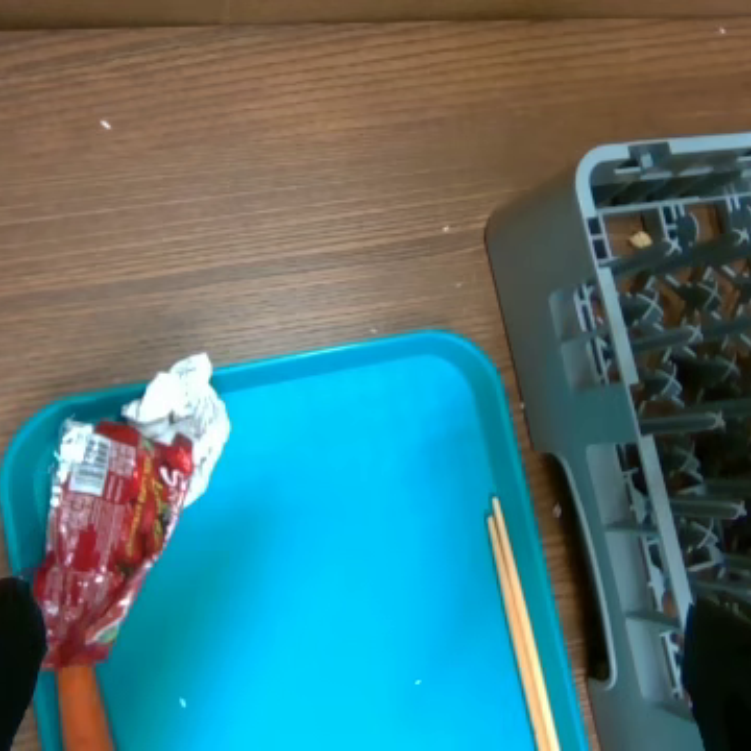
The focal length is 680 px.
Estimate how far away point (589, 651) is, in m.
0.451
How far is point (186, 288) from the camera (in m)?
0.417
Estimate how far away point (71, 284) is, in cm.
39.9
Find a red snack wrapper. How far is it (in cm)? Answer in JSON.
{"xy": [124, 476], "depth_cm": 35.8}
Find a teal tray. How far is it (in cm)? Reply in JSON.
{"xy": [313, 637], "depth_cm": 40.5}
